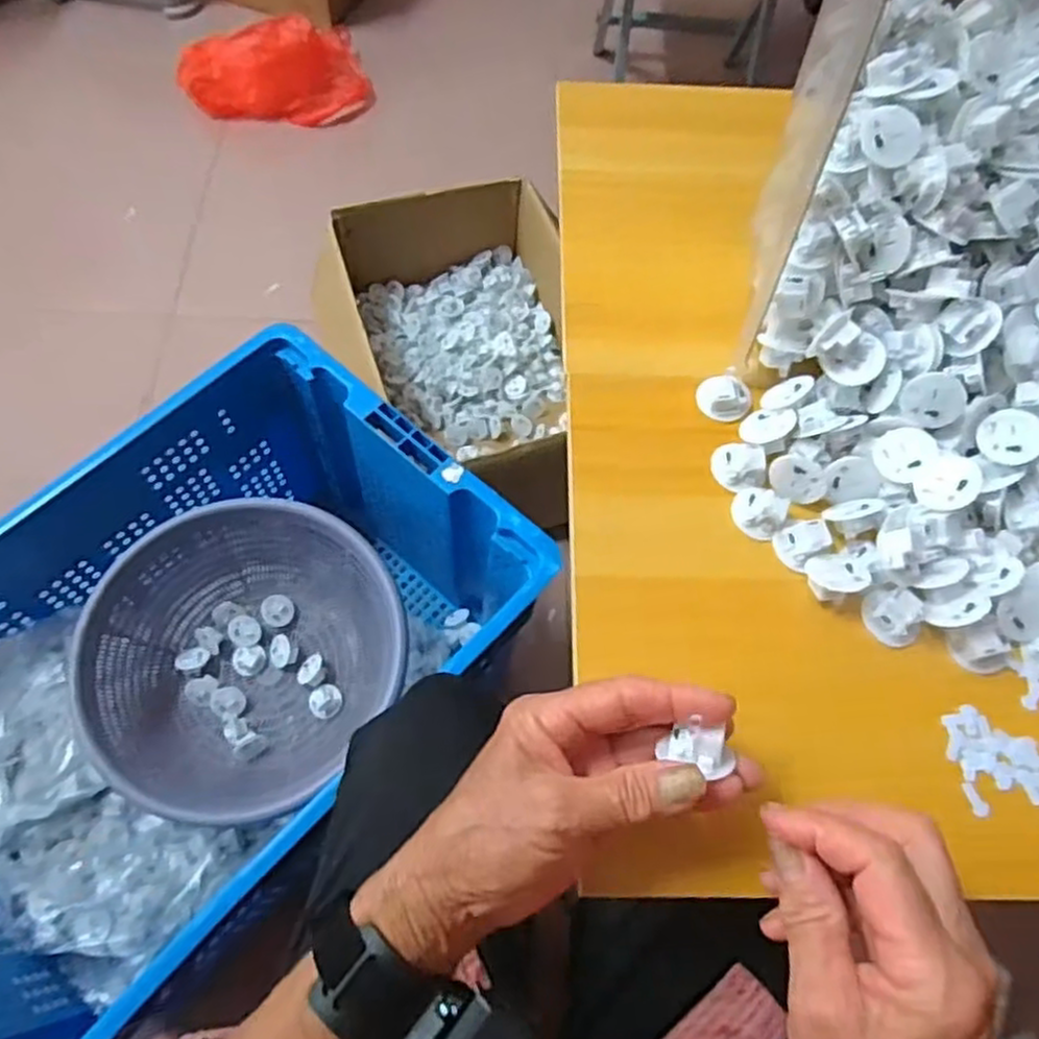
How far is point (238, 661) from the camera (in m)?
0.672
